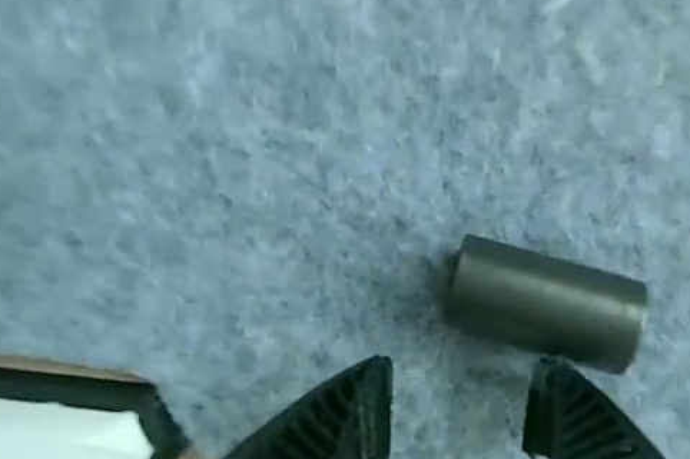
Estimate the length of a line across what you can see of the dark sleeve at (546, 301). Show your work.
Real size ~ 1.7 cm
Opposite edges: (533, 350), (558, 259)
Apparent size = sqrt((558 - 533)**2 + (350 - 259)**2) = 94 px
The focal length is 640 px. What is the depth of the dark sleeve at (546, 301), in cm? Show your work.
Distance from the camera = focal length * real size / apparent size = 640 * 1.7 / 94 = 11.6 cm
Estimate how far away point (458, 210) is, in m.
0.127
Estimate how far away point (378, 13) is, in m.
0.125
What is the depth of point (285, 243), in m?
0.130
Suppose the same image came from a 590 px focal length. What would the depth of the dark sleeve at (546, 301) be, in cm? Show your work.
Distance from the camera = focal length * real size / apparent size = 590 * 1.7 / 94 = 10.7 cm
